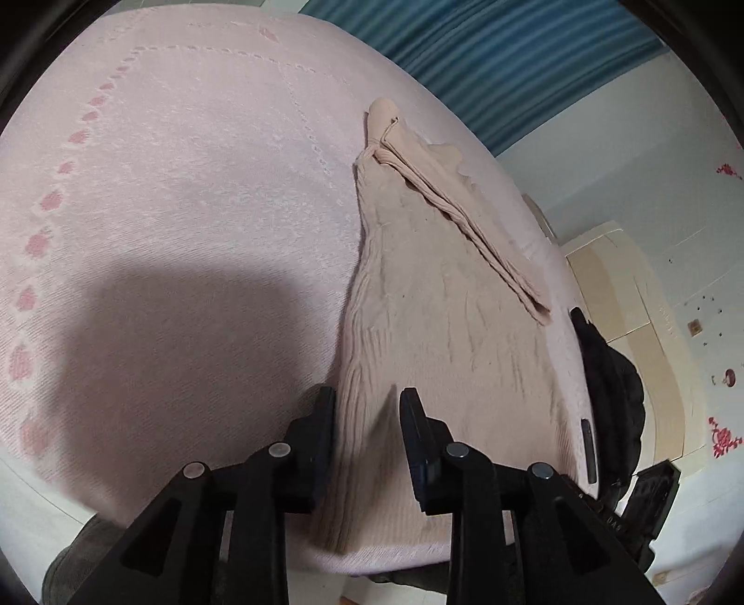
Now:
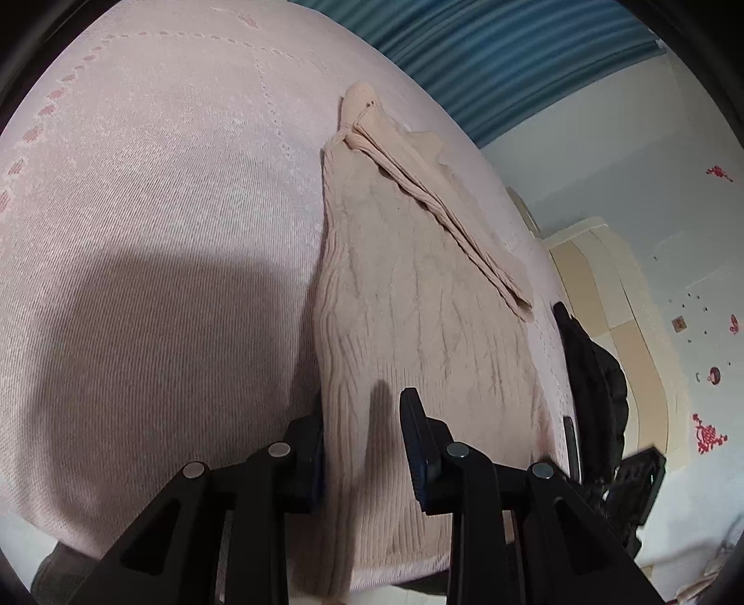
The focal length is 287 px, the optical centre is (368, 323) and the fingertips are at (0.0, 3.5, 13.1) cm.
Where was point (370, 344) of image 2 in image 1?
[396, 344]
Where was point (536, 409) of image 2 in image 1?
[555, 409]
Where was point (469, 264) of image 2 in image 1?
[490, 271]
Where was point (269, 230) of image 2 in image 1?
[317, 238]
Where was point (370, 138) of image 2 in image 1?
[396, 153]
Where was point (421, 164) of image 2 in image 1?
[443, 176]
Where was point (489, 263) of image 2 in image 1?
[509, 269]
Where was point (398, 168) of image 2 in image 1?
[423, 181]
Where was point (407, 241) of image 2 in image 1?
[433, 249]
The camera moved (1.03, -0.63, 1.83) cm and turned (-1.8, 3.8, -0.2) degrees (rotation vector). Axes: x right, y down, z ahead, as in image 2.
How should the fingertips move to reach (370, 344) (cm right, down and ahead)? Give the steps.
In image 1: (396, 344)
Lens distortion: small
With the camera's turn undone = (396, 344) rotated by (1.8, -3.8, 0.2) degrees = (377, 335)
Parallax in y = 335 - 344 = -9 px, too small to triangulate
Depth ~ 13.9 cm
Right of the camera = (x - centre x) * depth / focal length = (370 - 368) * 13.9 / 287 = 0.1 cm
Down from the camera = (y - centre y) * depth / focal length = (344 - 323) * 13.9 / 287 = 1.0 cm
Offset = (right, down, depth) - fingertips = (0.1, 1.0, 13.9) - (0.0, 3.5, 13.1) = (0.1, -2.5, 0.8) cm
If I closed now, would that point be between the fingertips? no
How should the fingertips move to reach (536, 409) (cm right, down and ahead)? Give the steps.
In image 1: (555, 409)
Lens distortion: too large to triangulate
Depth ~ 28.1 cm
Right of the camera ~ 19.5 cm
Down from the camera ~ 10.0 cm
Offset = (right, down, depth) - fingertips = (19.5, 10.0, 28.1) - (0.0, 3.5, 13.1) = (19.5, 6.5, 15.0) cm
If I closed now, would that point be between the fingertips? no
